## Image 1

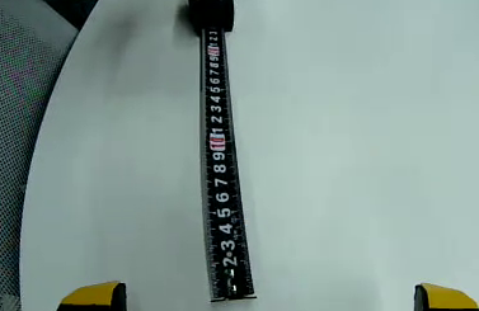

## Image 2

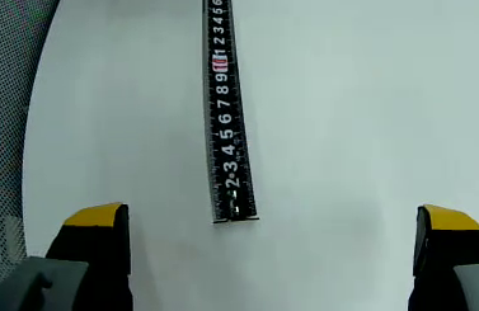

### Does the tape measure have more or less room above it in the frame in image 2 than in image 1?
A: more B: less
B: less

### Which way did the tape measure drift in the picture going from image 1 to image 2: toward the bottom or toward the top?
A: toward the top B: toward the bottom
A: toward the top

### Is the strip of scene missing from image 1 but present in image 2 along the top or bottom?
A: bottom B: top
A: bottom

